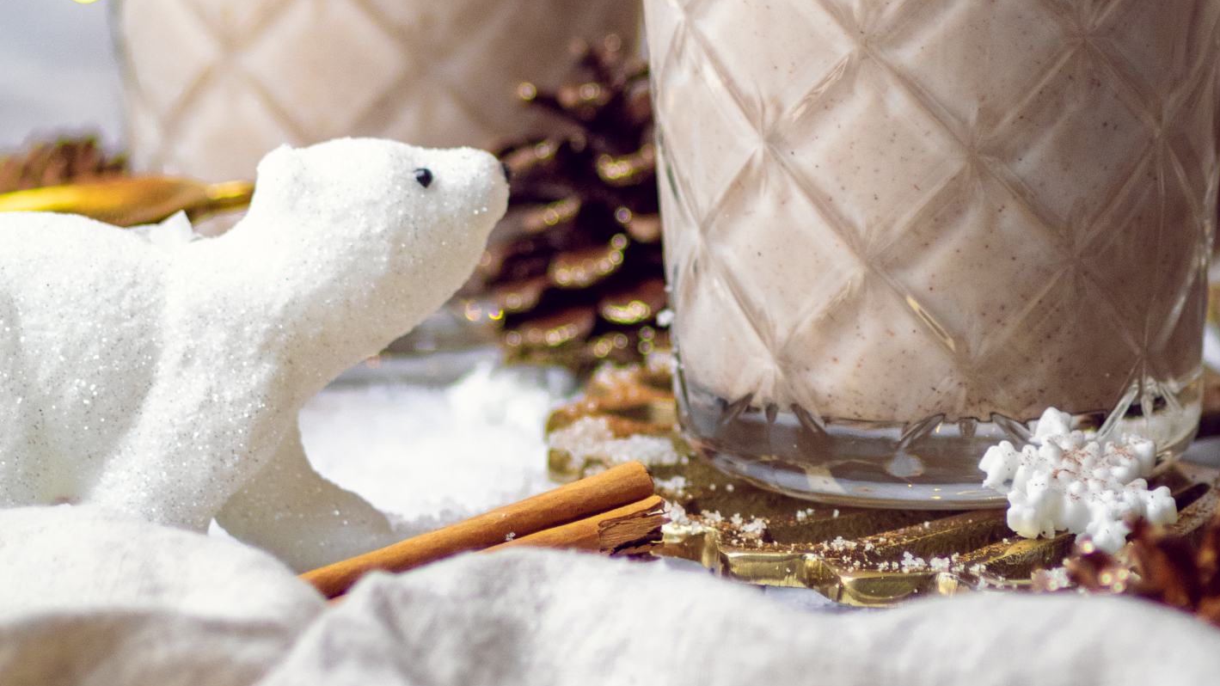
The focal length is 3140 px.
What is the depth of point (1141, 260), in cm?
39.8
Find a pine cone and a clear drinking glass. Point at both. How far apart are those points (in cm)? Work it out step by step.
Pine cone: at (579, 221), depth ~ 47.7 cm
Clear drinking glass: at (928, 68), depth ~ 38.4 cm
Gap in the image plane ~ 5.4 cm
Depth gap = 47.7 - 38.4 = 9.3 cm
Total distance = sqrt(gap in the image plane**2 + depth gap**2) = sqrt(5.4**2 + 9.3**2) = 10.8 cm
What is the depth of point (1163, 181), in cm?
39.8
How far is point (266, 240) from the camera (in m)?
0.383
